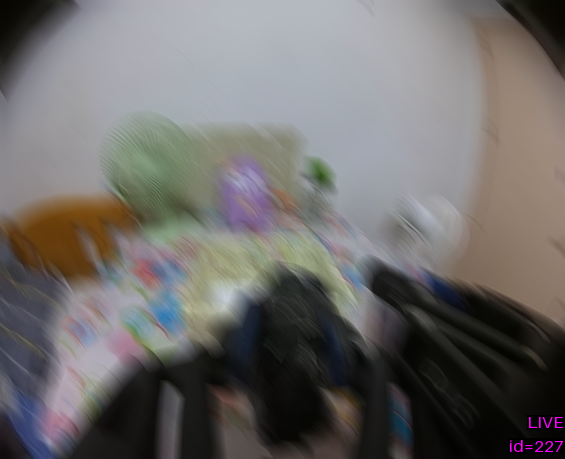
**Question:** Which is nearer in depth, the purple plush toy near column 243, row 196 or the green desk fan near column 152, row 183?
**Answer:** The green desk fan

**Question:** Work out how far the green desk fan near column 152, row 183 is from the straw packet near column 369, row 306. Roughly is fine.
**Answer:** 47 cm

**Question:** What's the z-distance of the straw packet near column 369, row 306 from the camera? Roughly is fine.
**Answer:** 13 cm

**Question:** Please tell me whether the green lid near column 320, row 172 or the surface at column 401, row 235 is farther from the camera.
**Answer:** The surface at column 401, row 235

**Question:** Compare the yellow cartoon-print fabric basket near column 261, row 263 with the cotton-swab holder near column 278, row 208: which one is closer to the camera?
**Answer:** The yellow cartoon-print fabric basket

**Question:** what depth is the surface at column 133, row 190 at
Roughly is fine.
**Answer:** 39 cm

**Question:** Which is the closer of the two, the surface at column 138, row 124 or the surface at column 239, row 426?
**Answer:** The surface at column 239, row 426

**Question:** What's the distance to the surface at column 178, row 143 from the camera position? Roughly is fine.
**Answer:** 39 cm

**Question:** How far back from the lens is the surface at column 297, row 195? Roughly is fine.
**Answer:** 73 cm

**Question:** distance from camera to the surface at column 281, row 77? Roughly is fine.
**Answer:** 53 cm

